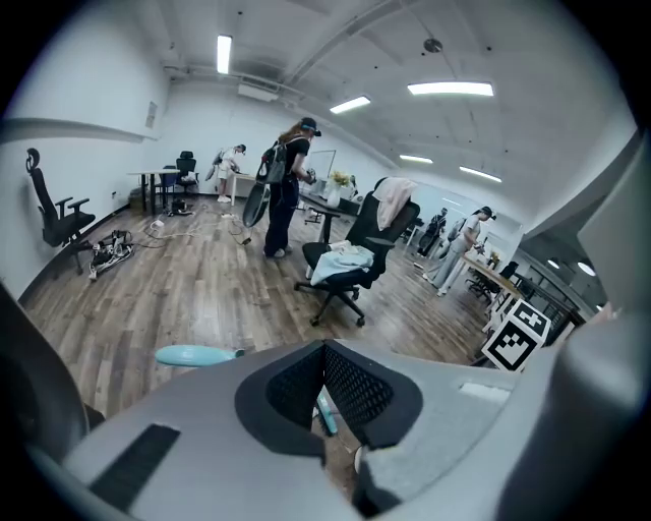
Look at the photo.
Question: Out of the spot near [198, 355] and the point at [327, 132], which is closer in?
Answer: The spot near [198, 355].

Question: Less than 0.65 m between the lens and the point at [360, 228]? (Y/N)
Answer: N.

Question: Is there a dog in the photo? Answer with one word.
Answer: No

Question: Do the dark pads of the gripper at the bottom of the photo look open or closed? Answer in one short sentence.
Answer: The gripper looks open, with a gap between its dark pads.

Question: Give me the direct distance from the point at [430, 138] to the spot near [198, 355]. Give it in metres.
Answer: 6.28 m.

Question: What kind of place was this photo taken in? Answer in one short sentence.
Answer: It was taken in a large indoor room that looks like an office or workshop.

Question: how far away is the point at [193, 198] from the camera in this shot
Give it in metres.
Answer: 2.89 m.

